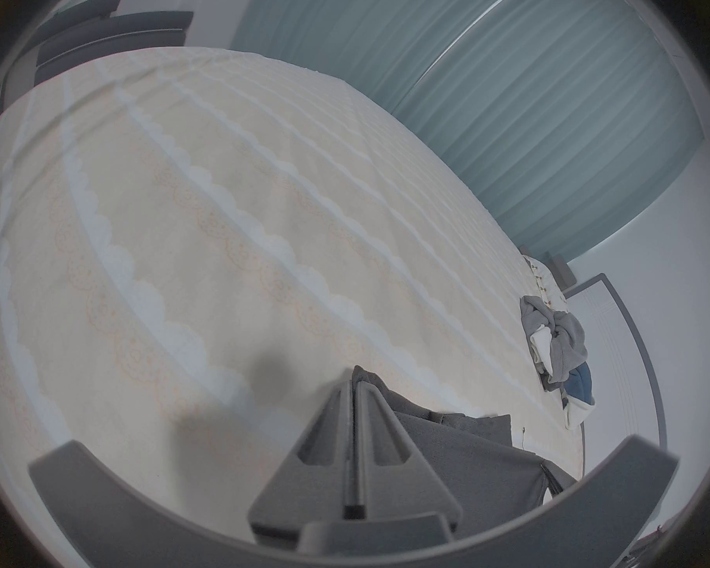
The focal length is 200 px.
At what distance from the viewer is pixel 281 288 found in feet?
0.37

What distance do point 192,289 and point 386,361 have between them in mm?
122

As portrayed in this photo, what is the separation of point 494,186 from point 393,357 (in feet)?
4.89

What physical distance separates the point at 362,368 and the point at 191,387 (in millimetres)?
89

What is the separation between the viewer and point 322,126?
25.9 centimetres

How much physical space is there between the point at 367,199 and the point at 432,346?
0.16 meters

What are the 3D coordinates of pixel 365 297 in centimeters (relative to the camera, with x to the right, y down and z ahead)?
(0.8, 0.9, 14.5)

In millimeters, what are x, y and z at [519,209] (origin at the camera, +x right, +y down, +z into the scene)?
(1148, -517, 1118)

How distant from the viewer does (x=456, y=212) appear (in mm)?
434

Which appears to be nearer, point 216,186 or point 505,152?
point 216,186

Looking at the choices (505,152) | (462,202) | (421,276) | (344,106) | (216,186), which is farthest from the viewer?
(505,152)

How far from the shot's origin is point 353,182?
0.22 metres

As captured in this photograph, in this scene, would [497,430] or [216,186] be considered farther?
[497,430]

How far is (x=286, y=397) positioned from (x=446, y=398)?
4.97 inches

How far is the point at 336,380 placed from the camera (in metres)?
0.10

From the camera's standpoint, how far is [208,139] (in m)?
0.13

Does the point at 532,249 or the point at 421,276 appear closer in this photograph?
the point at 421,276

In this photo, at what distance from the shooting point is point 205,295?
8.7 centimetres

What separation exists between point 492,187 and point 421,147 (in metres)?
0.74

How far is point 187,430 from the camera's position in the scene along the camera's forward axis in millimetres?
56

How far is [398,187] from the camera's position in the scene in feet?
0.94

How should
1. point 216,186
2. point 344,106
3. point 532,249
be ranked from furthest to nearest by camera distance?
point 532,249
point 344,106
point 216,186

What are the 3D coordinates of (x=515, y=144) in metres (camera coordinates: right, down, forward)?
(0.990, -0.850, 0.875)
